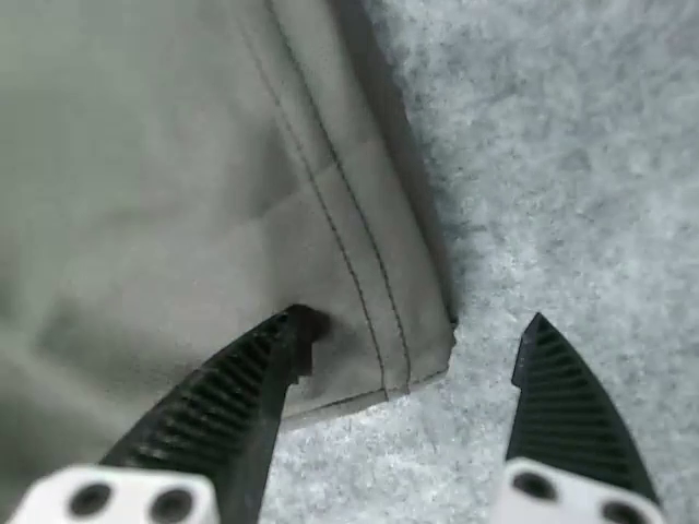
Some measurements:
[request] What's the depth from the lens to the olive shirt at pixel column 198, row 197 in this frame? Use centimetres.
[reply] Around 13.2 cm.
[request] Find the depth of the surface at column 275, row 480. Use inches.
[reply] Around 6.5 in.
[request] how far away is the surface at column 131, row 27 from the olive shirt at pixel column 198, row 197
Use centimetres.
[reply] Around 4.3 cm.
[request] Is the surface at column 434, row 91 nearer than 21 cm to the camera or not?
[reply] Yep.
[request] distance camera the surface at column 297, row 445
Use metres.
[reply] Around 0.159 m.
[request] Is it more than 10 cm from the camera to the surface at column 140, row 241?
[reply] Yep.
